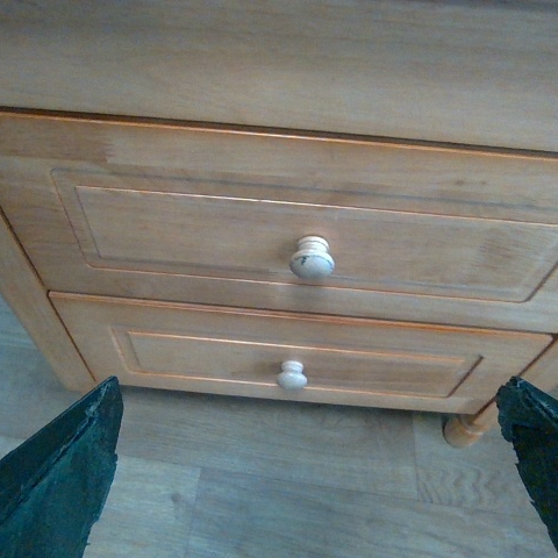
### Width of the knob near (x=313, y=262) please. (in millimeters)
My estimate is 23mm.

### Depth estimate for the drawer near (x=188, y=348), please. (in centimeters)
Around 38.0cm.

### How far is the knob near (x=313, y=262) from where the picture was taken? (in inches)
That's 10.2in.

